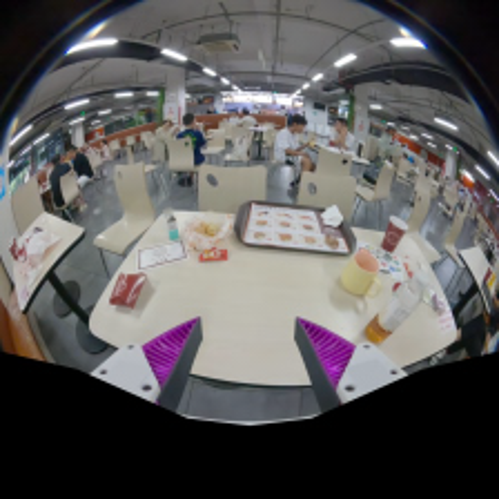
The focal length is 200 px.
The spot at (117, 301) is 1.2 inches above the table.
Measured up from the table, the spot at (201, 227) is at 1.6 inches.
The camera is 15.6 inches above the table.
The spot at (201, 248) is 0.6 inches above the table.
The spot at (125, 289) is 1.7 inches above the table.
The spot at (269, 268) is 0.0 inches above the table.
